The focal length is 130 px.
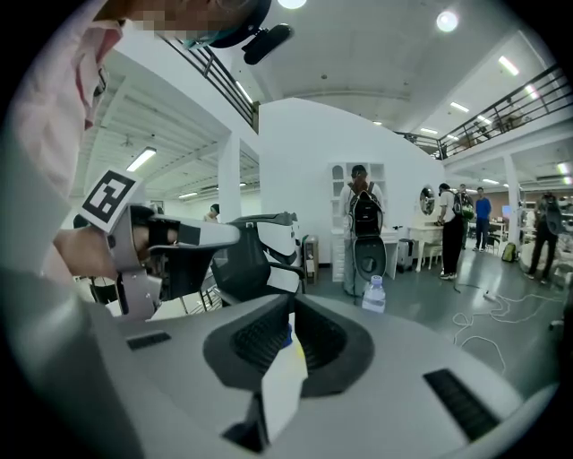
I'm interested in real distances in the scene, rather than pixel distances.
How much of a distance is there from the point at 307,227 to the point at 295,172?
0.999 meters

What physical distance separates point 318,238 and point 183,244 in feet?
7.455

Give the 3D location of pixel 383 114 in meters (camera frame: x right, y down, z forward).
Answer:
(4.101, -5.099, 4.302)

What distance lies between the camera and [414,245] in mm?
1776

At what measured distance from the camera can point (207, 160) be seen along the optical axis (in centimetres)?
264.8

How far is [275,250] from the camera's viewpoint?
1163 mm

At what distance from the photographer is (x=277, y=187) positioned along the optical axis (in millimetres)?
2388

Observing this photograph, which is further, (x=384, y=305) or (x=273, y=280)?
(x=273, y=280)

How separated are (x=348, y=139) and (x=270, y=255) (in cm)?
236.9

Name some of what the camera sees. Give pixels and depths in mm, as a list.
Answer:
- bottle [373, 293]: 327 mm

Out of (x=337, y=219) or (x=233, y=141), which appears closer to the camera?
(x=233, y=141)

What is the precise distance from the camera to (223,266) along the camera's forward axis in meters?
0.791

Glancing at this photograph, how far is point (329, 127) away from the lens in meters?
2.114

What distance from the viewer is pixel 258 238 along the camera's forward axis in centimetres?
113.4

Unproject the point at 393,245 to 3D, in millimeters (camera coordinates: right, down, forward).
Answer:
(1519, 273, 1751)

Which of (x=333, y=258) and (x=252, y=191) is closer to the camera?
(x=333, y=258)

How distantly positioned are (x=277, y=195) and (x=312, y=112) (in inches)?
71.34

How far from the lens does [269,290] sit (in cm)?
103.9
